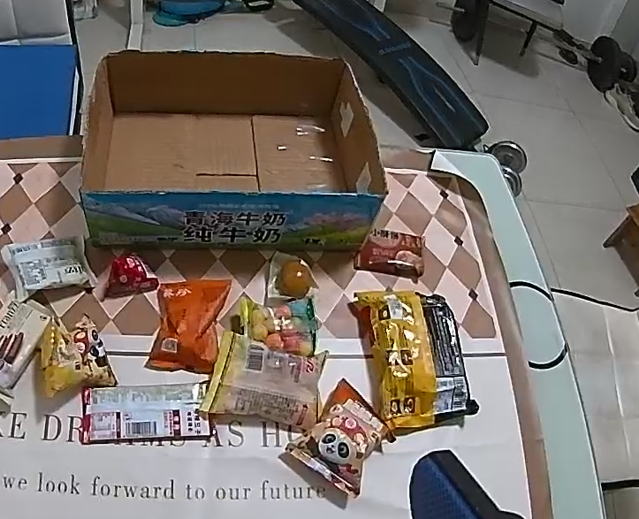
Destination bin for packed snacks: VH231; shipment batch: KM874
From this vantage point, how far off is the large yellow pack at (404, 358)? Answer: ~0.54 metres
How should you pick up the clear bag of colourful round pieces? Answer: Grip it gently by an edge of the wrapper so the pieces inside aren't crushed.
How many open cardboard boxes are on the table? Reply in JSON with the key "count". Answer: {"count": 1}
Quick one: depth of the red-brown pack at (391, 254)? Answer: ~0.64 metres
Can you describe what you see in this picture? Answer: Assorted packaged snacks are spread over a patterned table covering in front of an empty open cardboard box, with exercise equipment on the tiled floor behind.
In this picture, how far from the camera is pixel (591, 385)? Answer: ~0.95 metres
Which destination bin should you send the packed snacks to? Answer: The packed snacks should go to bin VH231.
